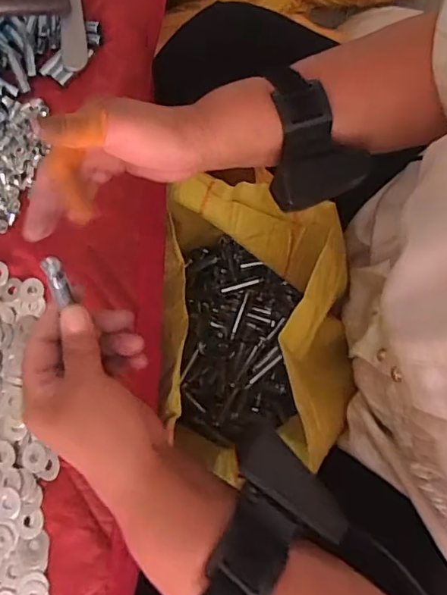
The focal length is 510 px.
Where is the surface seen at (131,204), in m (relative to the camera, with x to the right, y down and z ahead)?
(-0.085, -0.089, 0.452)

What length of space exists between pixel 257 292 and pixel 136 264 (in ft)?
0.650

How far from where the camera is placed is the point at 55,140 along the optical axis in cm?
28.5

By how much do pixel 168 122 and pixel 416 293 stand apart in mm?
180

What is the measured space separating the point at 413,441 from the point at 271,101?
0.841ft

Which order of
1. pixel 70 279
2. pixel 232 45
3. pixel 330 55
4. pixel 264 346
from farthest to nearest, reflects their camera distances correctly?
pixel 264 346
pixel 232 45
pixel 70 279
pixel 330 55

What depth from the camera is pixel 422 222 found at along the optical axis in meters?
0.307

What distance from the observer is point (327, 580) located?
0.337 metres

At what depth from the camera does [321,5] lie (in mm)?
941

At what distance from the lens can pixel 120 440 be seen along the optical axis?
316 mm

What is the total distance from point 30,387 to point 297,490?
173 millimetres

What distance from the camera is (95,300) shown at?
0.431 m

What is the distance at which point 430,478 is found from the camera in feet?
1.295

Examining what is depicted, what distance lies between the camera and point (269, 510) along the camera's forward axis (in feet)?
1.116

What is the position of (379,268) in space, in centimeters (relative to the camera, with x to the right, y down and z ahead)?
(13.5, -3.2, 46.7)

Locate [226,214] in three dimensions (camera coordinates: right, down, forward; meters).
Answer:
(0.001, -0.084, 0.479)

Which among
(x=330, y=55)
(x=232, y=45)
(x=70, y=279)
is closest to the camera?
(x=330, y=55)

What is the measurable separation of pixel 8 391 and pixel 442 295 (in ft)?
1.091

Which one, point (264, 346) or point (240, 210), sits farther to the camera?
point (264, 346)

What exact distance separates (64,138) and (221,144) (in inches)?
4.21

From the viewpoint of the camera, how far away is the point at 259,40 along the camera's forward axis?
46.5cm
